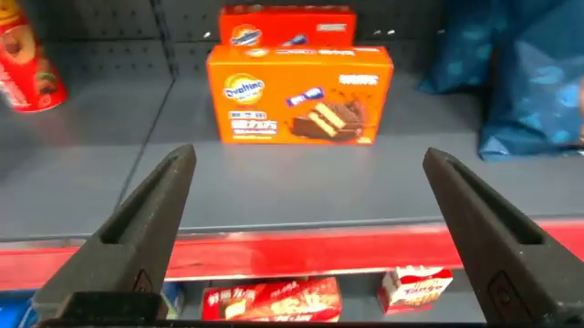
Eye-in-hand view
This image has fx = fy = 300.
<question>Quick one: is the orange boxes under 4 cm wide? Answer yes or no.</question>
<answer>No</answer>
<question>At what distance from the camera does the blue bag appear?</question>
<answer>30.3 cm</answer>
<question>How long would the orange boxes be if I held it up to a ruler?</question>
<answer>17.2 cm</answer>
